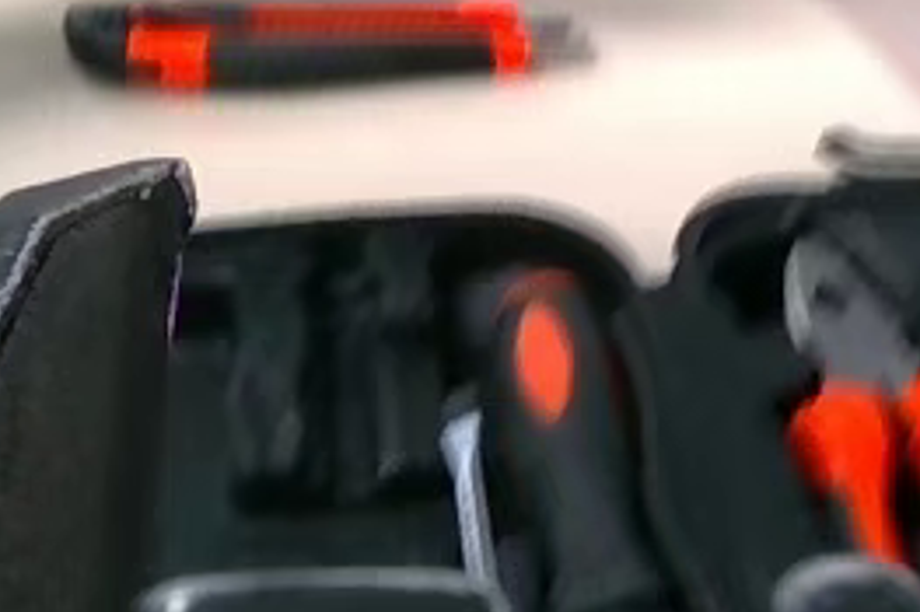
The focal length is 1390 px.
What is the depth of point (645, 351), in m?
0.29
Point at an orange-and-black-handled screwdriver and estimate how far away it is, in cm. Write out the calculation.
Location: (208, 40)
Edge pixels: (68, 48), (582, 38)
Size in the image = sqrt((582 - 68)^2 + (48 - 38)^2) = 514 px
True size ≈ 15.7 cm
Depth = focal length * true size / size in the image = 1390 * 15.7 / 514 = 42.5 cm
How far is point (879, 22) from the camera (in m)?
0.48
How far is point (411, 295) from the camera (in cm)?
30.7
